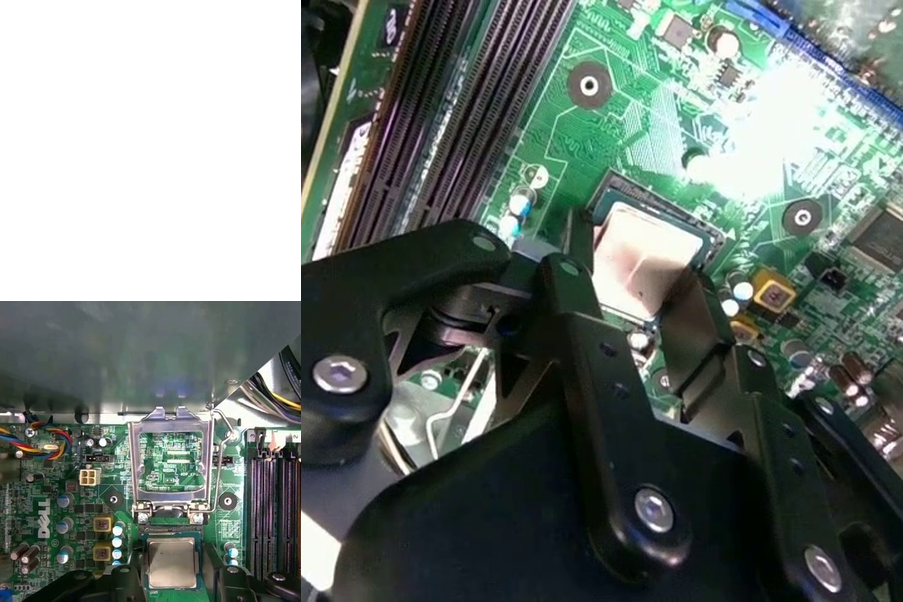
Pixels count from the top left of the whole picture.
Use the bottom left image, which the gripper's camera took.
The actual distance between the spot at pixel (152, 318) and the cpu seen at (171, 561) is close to 142 millimetres.
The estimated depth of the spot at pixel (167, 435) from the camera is 165 millimetres.
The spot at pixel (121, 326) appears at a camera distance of 57 millimetres.
